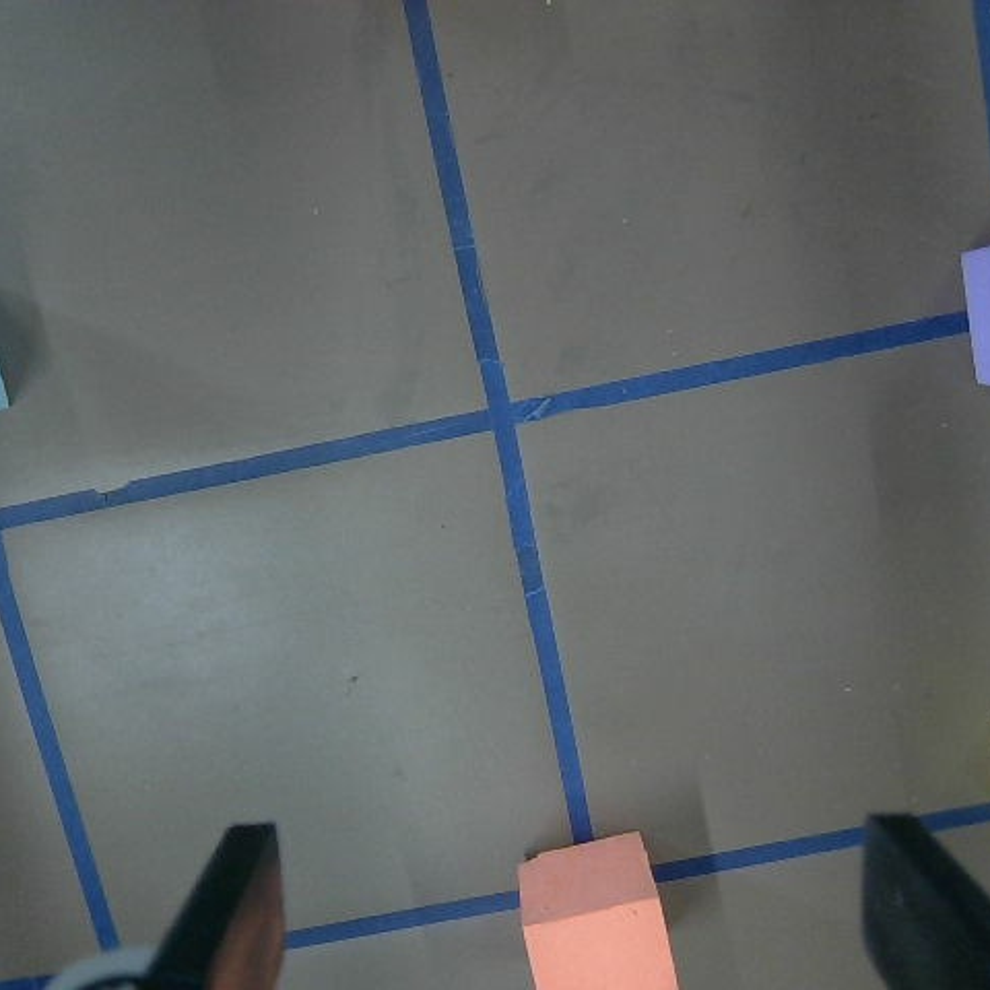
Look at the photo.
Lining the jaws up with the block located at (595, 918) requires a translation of 1.2 inches to the right and 5.8 inches down.
